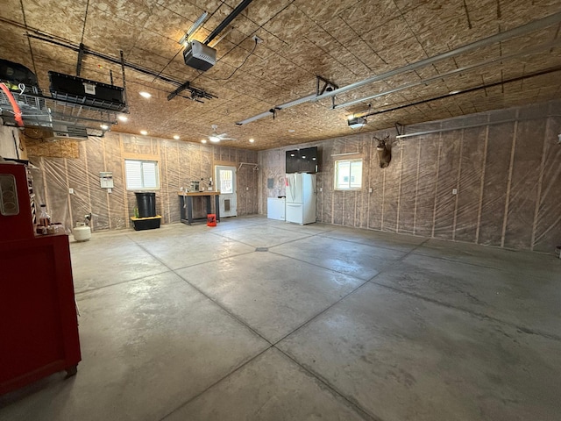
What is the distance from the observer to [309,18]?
2.14 meters

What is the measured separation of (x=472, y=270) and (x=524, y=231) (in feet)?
7.53

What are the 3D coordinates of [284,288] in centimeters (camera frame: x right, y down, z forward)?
(5, 106, 294)

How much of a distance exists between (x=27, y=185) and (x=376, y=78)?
3811mm

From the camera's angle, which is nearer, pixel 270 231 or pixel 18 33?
pixel 18 33

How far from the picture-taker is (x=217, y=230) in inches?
270

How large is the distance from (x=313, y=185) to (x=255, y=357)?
21.9ft

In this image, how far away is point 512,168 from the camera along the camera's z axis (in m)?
4.63

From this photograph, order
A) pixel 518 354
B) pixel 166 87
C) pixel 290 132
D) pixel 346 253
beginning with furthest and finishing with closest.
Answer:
pixel 290 132 > pixel 346 253 > pixel 166 87 > pixel 518 354

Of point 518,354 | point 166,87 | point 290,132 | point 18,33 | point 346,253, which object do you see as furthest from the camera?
point 290,132

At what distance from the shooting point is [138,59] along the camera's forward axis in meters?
2.80

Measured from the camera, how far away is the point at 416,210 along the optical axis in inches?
233

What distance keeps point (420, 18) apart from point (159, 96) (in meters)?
4.03

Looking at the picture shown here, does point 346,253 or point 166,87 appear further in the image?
point 346,253

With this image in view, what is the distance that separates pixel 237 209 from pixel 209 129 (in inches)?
163

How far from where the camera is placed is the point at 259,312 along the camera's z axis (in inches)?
94.4

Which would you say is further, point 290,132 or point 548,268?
point 290,132

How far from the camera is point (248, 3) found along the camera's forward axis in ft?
6.08

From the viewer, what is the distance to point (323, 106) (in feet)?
14.6

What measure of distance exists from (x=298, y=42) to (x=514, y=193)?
215 inches

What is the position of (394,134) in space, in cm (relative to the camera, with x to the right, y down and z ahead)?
(325, -215, 618)

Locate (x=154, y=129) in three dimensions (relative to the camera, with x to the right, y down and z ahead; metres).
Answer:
(-3.62, -2.33, 6.27)

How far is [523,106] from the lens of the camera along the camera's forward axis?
4453 mm
